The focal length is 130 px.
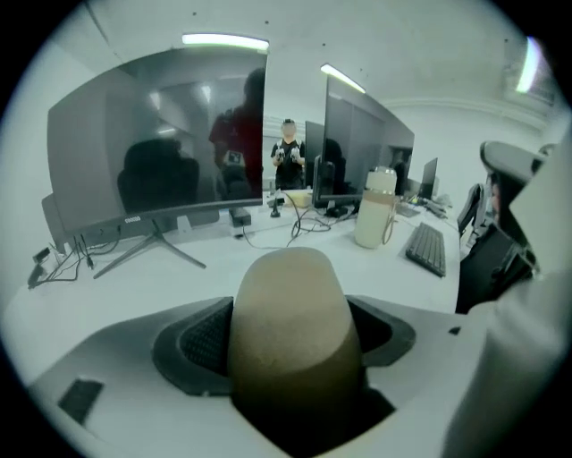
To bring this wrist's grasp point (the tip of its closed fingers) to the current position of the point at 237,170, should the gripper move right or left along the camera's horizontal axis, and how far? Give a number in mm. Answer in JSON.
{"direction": "left", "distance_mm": 120}

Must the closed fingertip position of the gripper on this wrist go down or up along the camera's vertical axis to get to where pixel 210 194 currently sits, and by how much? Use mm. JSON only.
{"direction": "up", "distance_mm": 129}

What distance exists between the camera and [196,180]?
251 millimetres

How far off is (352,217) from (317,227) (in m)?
0.225

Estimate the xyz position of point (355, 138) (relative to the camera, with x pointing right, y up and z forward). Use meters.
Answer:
(0.243, 0.322, 0.398)

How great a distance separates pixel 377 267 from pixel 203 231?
0.512m

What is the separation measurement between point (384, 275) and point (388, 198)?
0.622ft

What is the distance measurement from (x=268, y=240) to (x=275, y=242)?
0.026 m

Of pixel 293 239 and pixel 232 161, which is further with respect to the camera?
pixel 293 239

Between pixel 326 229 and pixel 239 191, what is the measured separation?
0.317 meters

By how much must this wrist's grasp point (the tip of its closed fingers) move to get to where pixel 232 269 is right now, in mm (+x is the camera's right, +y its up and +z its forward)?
(-119, -31, 149)

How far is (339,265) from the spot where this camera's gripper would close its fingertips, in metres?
0.216

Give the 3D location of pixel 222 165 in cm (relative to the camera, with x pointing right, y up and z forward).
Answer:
(-14.0, 13.9, 26.4)

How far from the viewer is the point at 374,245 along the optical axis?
348 millimetres

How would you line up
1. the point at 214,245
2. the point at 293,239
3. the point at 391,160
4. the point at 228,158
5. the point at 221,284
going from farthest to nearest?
the point at 391,160 → the point at 293,239 → the point at 214,245 → the point at 228,158 → the point at 221,284

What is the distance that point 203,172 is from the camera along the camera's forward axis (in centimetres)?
25.2

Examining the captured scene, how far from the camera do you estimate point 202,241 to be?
1.143 feet

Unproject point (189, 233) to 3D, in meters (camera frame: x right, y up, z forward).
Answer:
(-0.321, -0.015, 0.386)

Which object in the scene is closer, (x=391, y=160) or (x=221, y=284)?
(x=221, y=284)

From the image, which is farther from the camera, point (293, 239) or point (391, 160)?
point (391, 160)

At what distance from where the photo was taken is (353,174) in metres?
0.458

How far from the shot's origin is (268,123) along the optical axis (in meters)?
2.647

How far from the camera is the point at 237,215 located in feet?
1.197

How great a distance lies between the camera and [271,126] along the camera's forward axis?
273.0 cm

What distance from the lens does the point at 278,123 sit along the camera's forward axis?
2.697 m

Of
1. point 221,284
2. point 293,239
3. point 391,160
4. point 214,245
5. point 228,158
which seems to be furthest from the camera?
point 391,160

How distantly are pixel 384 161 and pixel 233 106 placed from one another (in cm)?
62.1
